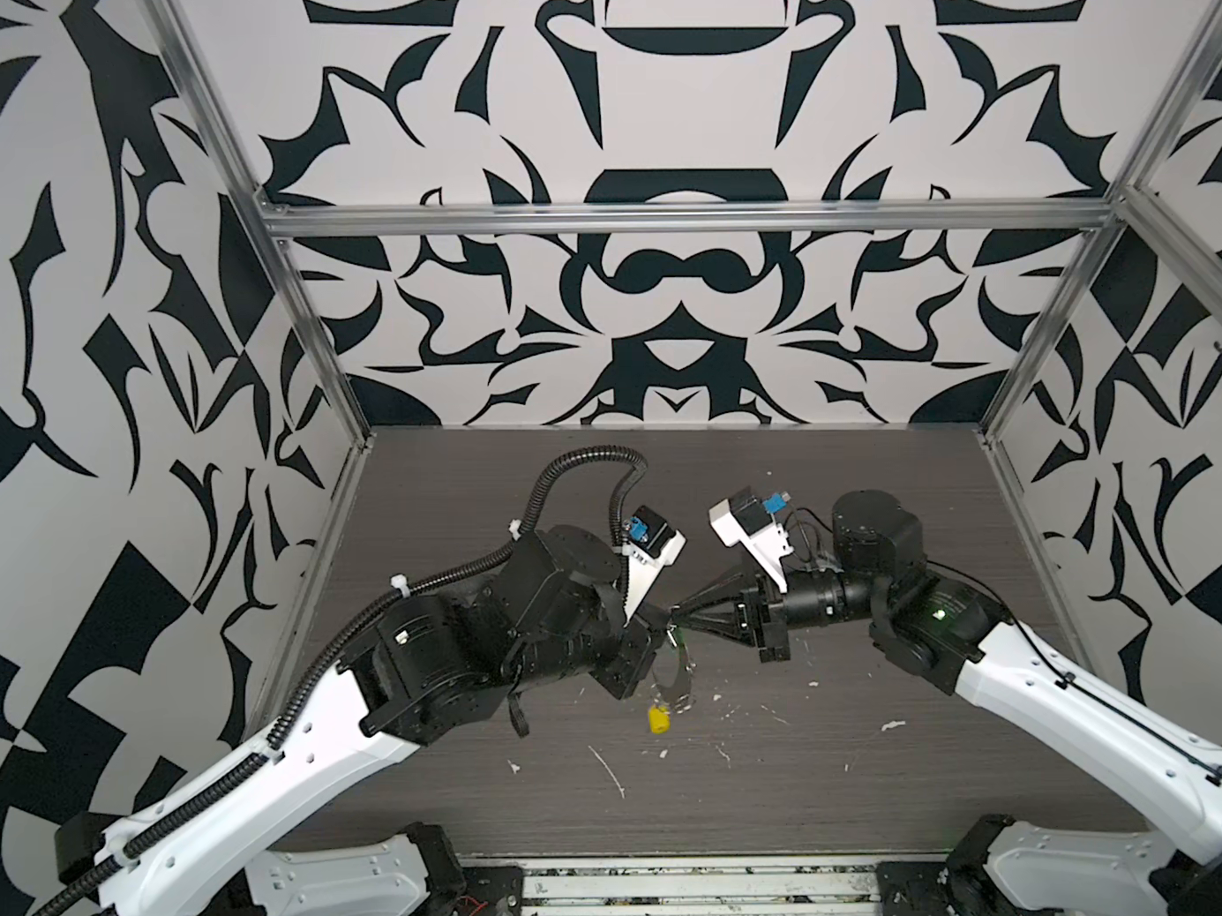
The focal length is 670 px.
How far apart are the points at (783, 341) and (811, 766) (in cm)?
67.4
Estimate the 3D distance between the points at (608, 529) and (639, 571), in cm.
5.1
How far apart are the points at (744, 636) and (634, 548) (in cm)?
15.8
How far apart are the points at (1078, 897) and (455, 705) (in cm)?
54.5
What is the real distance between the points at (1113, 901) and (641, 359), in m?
0.92
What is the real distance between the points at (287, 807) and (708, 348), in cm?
92.4
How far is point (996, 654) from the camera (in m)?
0.51
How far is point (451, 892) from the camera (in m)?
0.65
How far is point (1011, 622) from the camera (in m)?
0.53
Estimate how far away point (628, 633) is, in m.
0.53
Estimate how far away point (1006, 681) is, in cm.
49.4
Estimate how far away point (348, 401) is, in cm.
119.3
